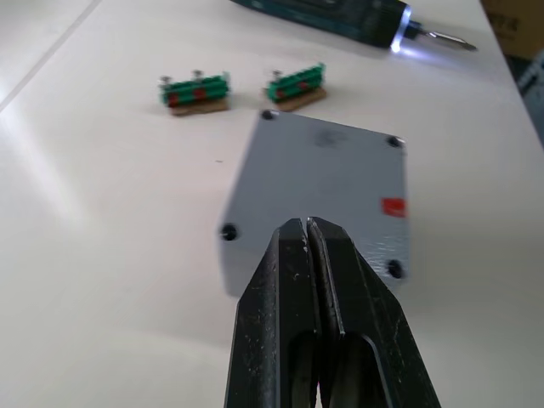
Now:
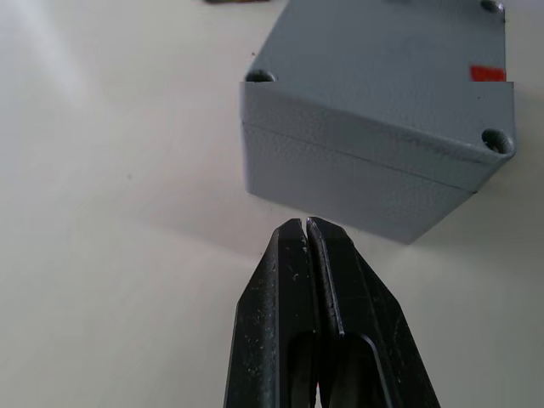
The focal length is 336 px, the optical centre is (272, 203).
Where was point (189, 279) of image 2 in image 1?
[188, 376]
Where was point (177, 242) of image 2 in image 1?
[175, 344]
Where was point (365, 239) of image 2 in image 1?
hidden
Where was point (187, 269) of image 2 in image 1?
[186, 367]
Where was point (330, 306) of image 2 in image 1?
on the gripper
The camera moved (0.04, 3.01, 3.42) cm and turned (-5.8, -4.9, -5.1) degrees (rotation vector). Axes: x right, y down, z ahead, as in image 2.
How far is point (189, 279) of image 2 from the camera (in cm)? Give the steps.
Same point in image 1: (188, 376)
Lens distortion: small
Corrected for the turn = (188, 376) rotated by (5.8, 4.9, 5.1) degrees = (208, 326)
Shift in y = 326 − 279 = 47 px
Pixels from centre = 326 − 203 = 123 px
Depth = (focal length × move down − pixels from centre × move ahead) / shift = (336 × 3.01 − 123 × 3.42) / 47 = (1011.36 − 420.66) / 47 = 590.7 / 47 = 12.6 cm
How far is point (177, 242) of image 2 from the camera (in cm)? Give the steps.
Same point in image 1: (175, 344)
Lens distortion: small
Corrected for the turn = (175, 344) rotated by (5.8, 4.9, 5.1) degrees = (198, 296)
Shift in y = 296 − 242 = 54 px
Pixels from centre = 296 − 203 = 93 px
Depth = (focal length × move down − pixels from centre × move ahead) / shift = (336 × 3.01 − 93 × 3.42) / 54 = (1011.36 − 318.06) / 54 = 693.3 / 54 = 12.8 cm
